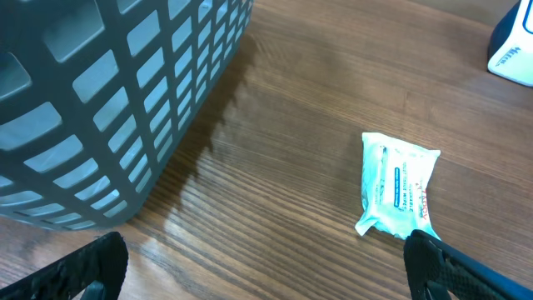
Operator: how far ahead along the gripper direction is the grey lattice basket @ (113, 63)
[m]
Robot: 0.061 m from the fingertips.
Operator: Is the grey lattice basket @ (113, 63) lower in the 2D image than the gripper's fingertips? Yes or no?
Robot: No.
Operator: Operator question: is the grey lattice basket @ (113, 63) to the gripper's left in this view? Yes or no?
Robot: yes
